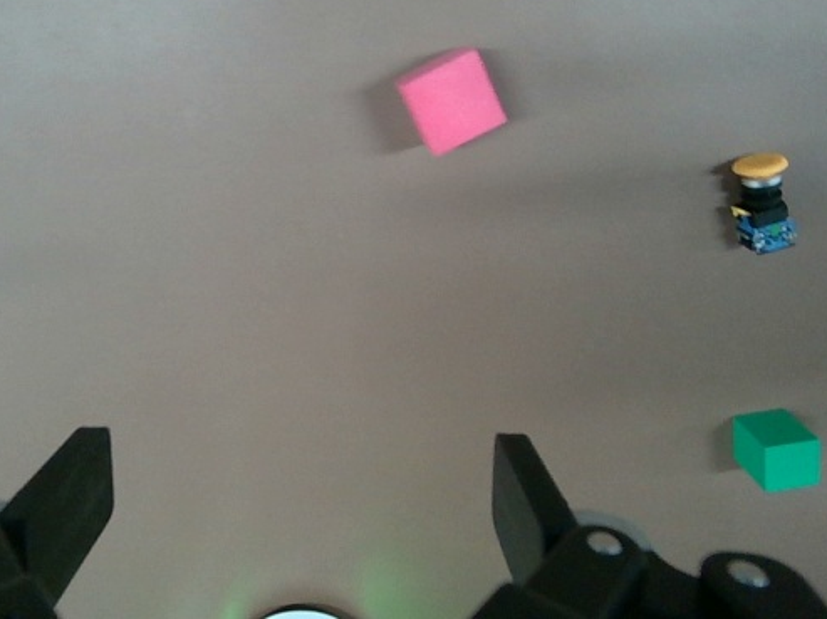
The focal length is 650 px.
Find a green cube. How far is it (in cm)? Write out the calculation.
Position in the image: (777, 450)
Edges: (776, 410), (776, 490)
Span in pixels = 490 - 410 = 80 px
Real span ≈ 7.3 cm
Distance = focal length · real span / span in pixels = 650 · 7.3 / 80 = 59.3 cm
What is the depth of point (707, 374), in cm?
61.2
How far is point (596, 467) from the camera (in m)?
0.640
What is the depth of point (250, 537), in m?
0.661
